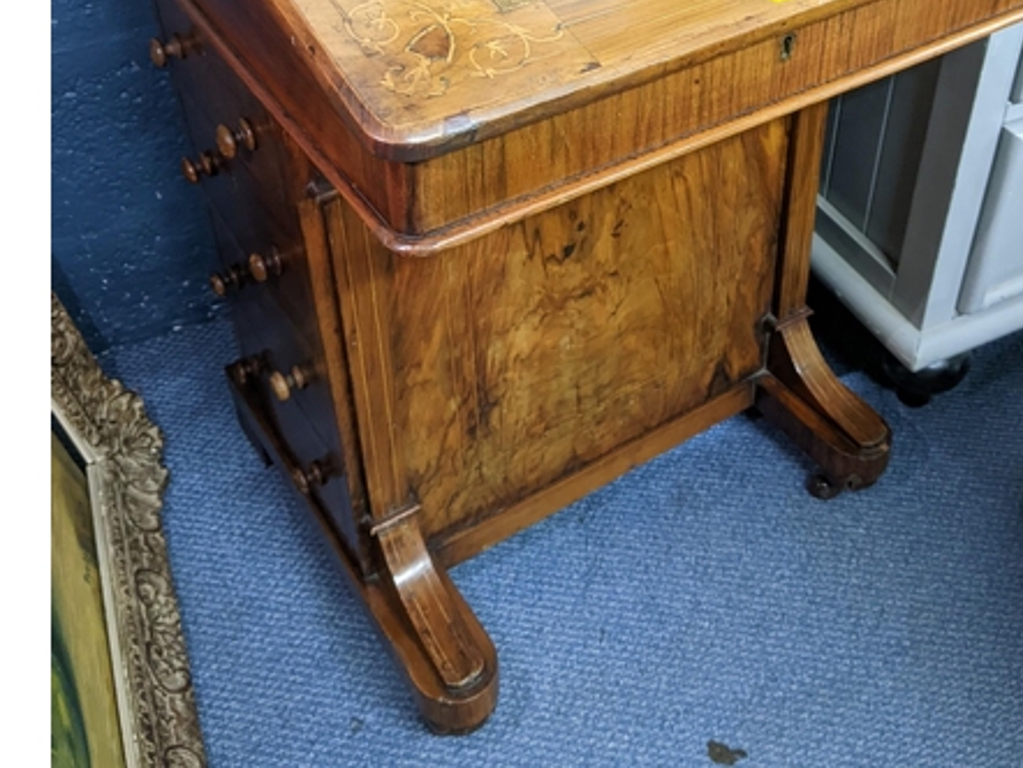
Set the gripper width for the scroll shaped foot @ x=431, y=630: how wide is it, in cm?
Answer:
6.1 cm.
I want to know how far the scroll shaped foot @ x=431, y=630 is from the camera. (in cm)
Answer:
137.4 cm.
